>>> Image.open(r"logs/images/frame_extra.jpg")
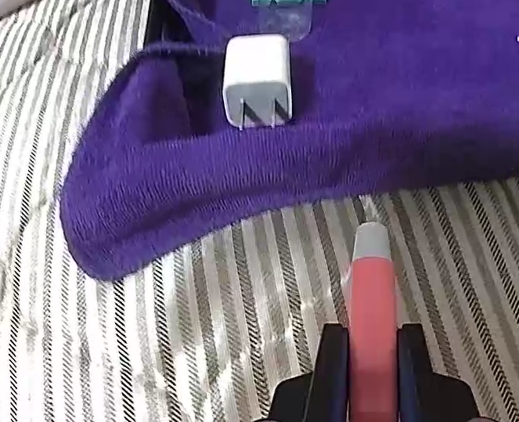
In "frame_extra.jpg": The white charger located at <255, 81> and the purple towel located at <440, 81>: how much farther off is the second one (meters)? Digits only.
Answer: 0.028
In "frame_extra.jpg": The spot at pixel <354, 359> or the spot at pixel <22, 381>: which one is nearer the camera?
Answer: spot at pixel <354, 359>
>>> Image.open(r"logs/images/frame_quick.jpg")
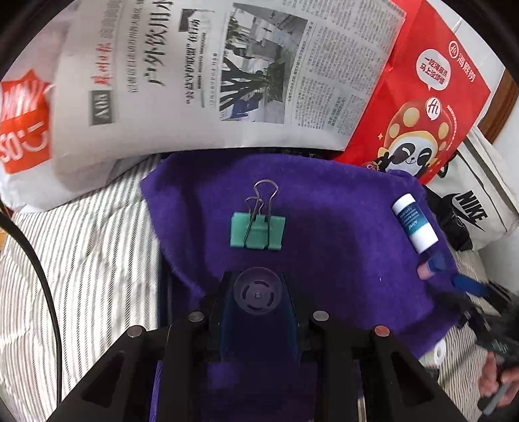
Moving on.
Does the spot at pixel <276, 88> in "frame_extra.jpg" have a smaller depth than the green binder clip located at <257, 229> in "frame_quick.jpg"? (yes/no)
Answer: no
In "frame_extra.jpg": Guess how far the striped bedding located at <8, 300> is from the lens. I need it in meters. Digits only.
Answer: 0.177
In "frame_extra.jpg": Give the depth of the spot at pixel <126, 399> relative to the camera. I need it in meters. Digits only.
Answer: 0.152
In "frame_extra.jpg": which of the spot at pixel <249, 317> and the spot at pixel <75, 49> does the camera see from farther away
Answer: spot at pixel <75, 49>
